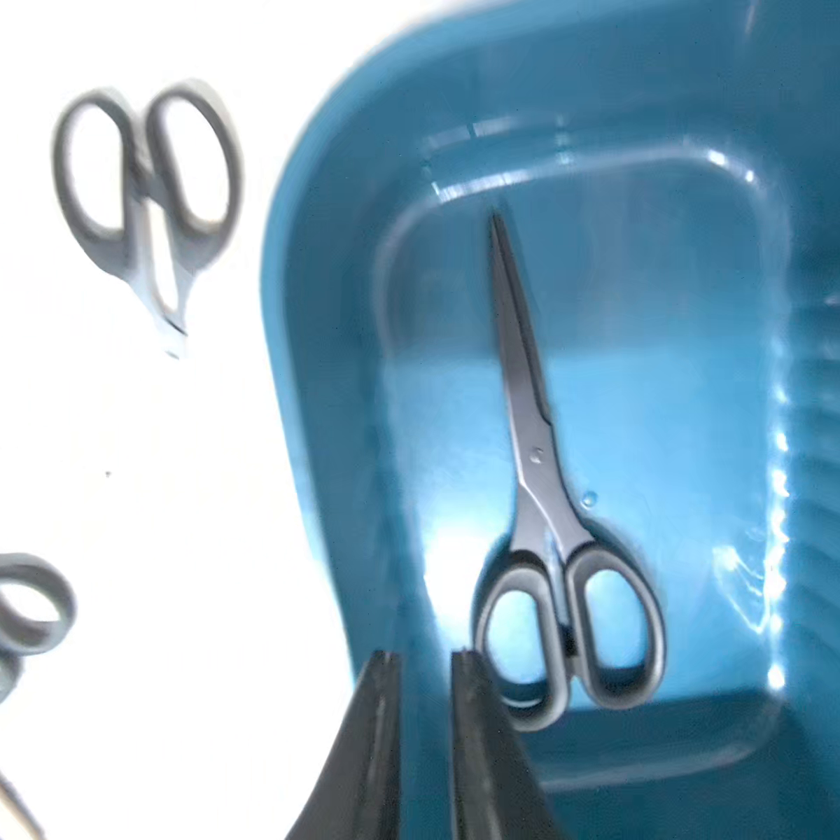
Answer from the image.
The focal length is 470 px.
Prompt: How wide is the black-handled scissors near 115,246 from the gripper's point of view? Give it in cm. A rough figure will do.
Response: 6 cm

